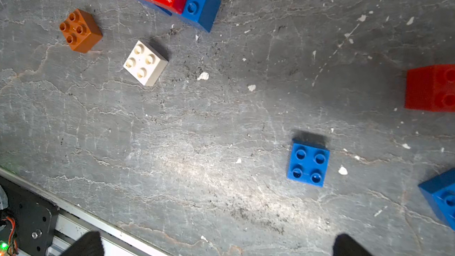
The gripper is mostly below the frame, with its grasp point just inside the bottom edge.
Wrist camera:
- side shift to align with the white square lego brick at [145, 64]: left by 3.1 inches
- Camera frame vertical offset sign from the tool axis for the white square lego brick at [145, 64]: up
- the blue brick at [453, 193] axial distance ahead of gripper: 3.0 inches
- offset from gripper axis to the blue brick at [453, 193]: right by 7.2 inches, down by 1.9 inches
